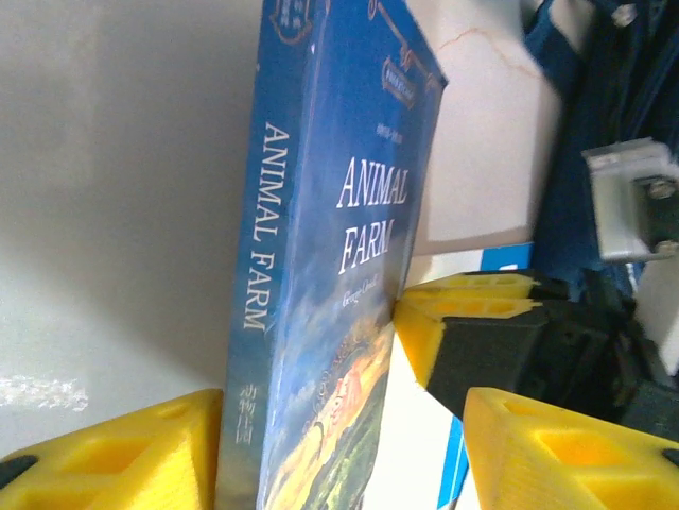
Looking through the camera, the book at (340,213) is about 9 cm away.
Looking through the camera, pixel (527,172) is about 26 cm away.
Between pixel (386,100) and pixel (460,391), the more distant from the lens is pixel (460,391).
